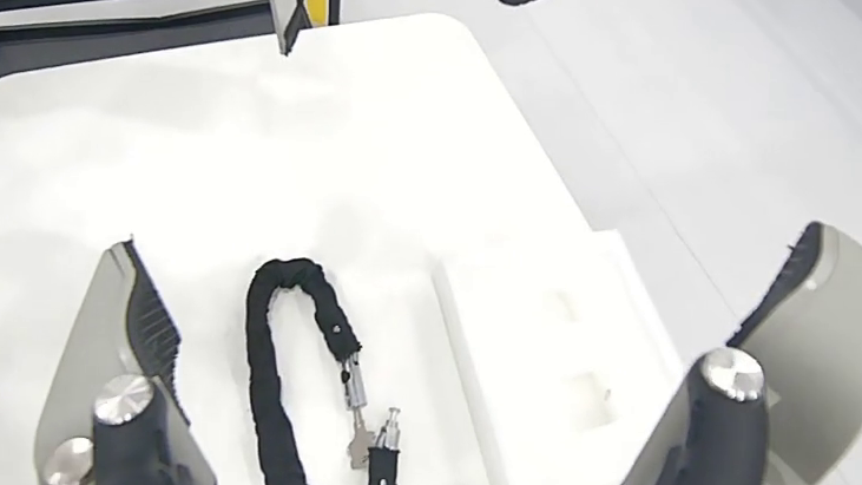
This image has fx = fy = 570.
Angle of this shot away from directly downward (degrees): 29
